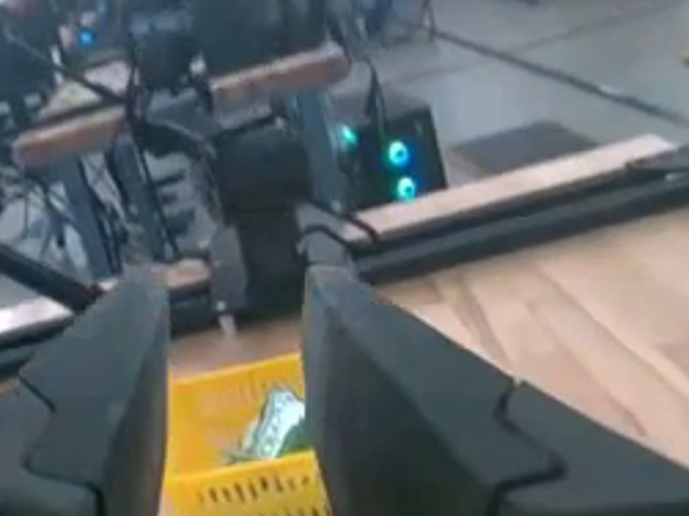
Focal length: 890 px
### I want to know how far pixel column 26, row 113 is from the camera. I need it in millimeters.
Relative to the camera, pixel column 26, row 113 sits at a depth of 2331 mm.

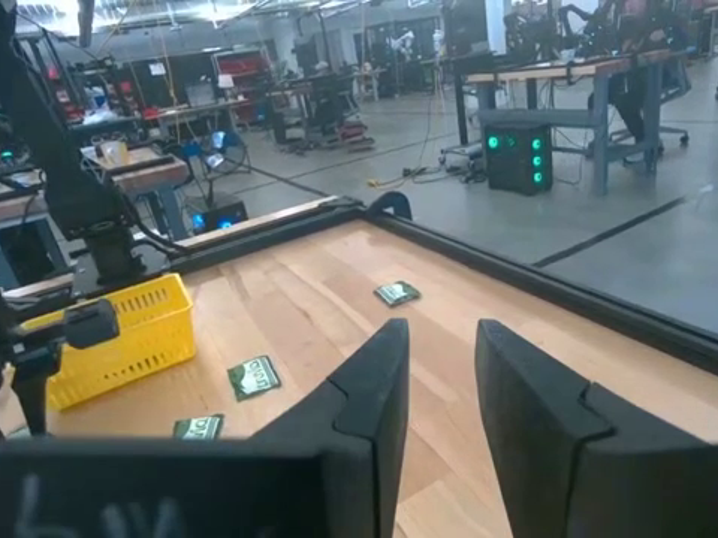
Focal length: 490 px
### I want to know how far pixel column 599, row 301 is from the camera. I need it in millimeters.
Relative to the camera, pixel column 599, row 301 sits at a depth of 421 mm.

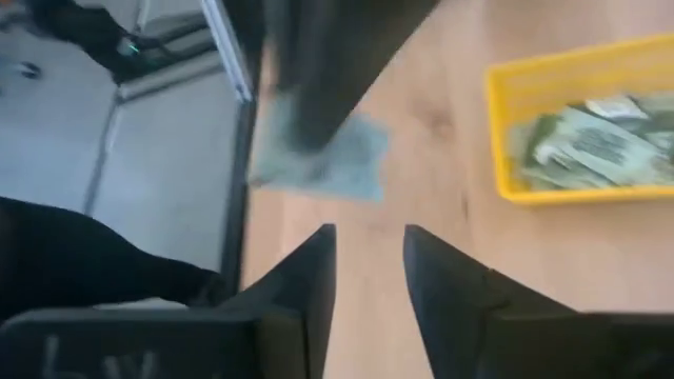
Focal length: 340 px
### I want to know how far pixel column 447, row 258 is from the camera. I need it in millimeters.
Relative to the camera, pixel column 447, row 258 sits at a depth of 79 mm.

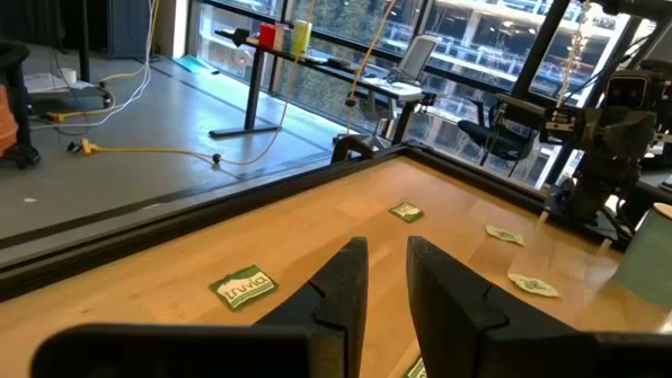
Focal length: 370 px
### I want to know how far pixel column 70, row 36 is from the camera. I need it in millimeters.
Relative to the camera, pixel column 70, row 36 sits at a depth of 3246 mm.

